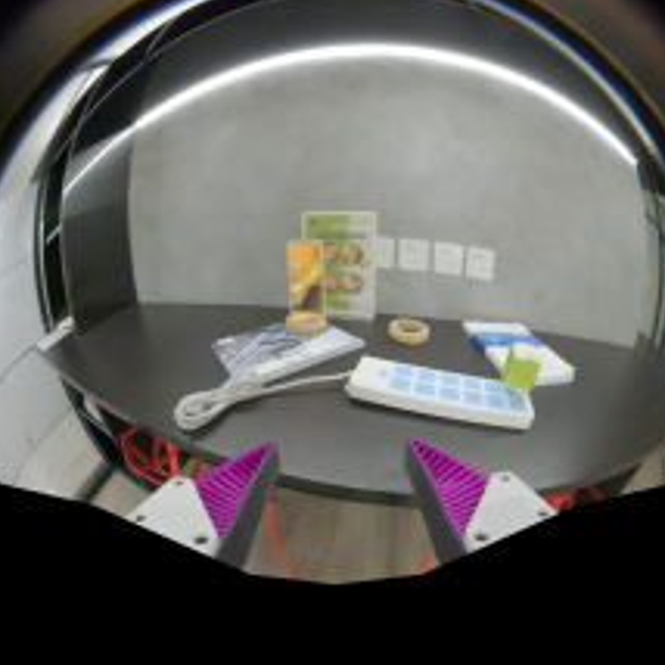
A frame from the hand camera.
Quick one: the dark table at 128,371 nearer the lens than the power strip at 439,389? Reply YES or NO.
NO
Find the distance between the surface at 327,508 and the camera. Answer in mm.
1164 millimetres
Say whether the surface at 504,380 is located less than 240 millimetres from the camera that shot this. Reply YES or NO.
NO
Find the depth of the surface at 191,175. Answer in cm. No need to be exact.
78 centimetres
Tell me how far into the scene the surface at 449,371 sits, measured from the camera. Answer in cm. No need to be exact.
53 centimetres
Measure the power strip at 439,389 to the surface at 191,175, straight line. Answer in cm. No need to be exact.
104 centimetres
